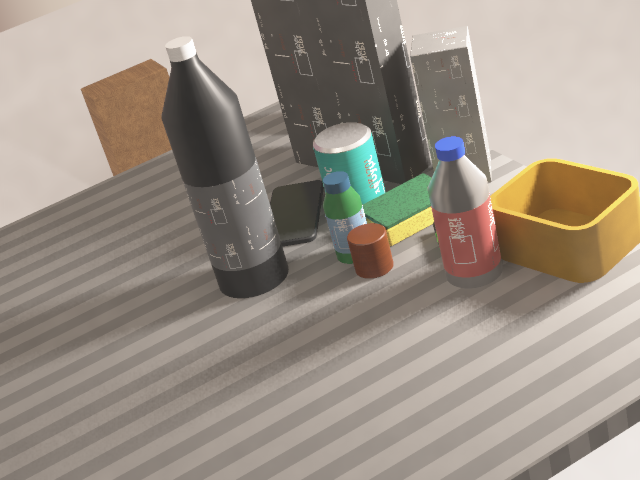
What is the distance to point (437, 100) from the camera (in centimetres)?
137.5

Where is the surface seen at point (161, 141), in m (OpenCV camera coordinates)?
(-0.504, -0.313, 3.581)

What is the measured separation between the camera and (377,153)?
1475mm

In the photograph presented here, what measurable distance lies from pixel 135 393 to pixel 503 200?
464 mm

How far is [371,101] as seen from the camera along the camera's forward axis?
1.429m

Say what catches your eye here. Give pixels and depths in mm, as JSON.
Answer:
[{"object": "phone", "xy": [297, 211], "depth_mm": 1465}, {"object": "sponge", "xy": [402, 209], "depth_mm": 1363}]

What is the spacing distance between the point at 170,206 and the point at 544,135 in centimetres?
205.3

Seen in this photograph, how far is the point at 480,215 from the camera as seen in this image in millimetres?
1202

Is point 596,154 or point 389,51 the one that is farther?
point 596,154

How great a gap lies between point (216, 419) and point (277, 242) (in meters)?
0.259

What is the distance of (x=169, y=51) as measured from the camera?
120.7cm

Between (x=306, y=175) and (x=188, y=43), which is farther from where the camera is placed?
(x=306, y=175)

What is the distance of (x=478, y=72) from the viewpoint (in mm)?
3897

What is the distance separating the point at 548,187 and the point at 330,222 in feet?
0.850

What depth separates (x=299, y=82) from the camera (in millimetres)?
1500

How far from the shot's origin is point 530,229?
121.6 cm

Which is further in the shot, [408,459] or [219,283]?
[219,283]

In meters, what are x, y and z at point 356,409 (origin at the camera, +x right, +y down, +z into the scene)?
(0.036, 0.168, 1.118)
